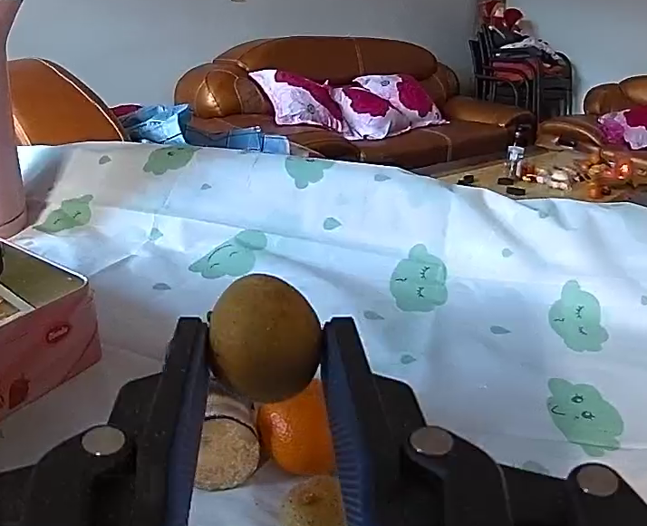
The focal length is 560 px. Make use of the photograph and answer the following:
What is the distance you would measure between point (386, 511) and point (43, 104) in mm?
1481

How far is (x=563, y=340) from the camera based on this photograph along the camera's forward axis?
345 mm

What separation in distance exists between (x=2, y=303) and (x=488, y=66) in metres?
4.076

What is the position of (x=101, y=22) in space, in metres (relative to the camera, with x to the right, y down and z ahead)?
(-1.056, -1.144, 2.340)

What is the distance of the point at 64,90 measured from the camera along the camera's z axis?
4.376ft

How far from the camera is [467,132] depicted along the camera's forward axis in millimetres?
3026

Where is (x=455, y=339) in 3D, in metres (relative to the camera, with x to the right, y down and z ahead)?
(0.083, 0.049, 0.341)

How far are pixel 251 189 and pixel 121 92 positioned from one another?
2402 millimetres

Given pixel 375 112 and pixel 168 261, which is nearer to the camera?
pixel 168 261

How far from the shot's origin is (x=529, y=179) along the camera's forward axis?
1878mm

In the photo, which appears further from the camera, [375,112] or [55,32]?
[375,112]

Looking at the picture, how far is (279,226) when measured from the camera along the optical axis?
17.65 inches

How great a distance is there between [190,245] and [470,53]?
4285mm

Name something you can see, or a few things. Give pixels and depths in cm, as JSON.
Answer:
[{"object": "round brown-green fruit", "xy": [265, 336], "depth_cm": 11.2}, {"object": "small yellowish fruit", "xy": [313, 510], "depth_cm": 19.4}]

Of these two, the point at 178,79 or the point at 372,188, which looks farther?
the point at 178,79

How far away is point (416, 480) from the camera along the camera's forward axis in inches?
3.11

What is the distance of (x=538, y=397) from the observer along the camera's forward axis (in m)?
0.286

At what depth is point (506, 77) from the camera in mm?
3745
